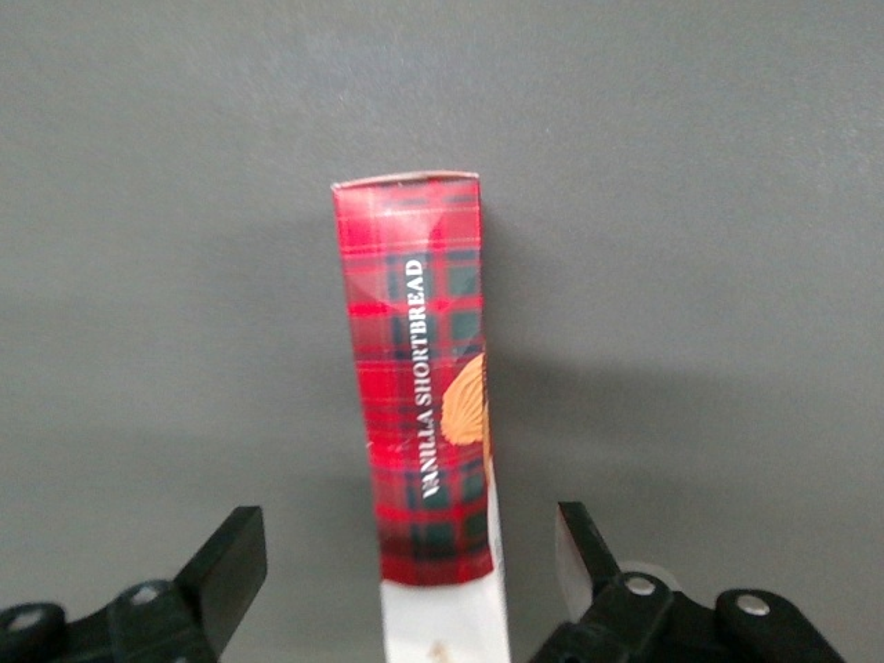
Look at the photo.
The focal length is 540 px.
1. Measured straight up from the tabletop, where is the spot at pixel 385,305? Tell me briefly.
It's 99 mm up.
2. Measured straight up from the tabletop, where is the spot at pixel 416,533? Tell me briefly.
Its height is 100 mm.
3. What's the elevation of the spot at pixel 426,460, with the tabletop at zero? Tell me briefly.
Its height is 100 mm.
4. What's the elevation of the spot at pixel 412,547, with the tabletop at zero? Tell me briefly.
It's 100 mm up.
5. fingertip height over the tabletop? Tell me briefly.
I'd estimate 98 mm.
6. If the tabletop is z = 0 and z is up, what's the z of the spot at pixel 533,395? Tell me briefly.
Its height is 0 mm.
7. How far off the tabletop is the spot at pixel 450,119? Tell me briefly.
It's 0 mm up.
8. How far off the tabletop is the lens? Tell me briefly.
The camera is at 248 mm.
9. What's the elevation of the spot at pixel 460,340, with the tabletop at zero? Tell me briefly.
It's 97 mm up.
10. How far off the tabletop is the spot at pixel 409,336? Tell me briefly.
Its height is 100 mm.
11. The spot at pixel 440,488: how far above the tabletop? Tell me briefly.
Its height is 100 mm.
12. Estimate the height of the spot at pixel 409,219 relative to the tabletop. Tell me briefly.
It's 99 mm up.
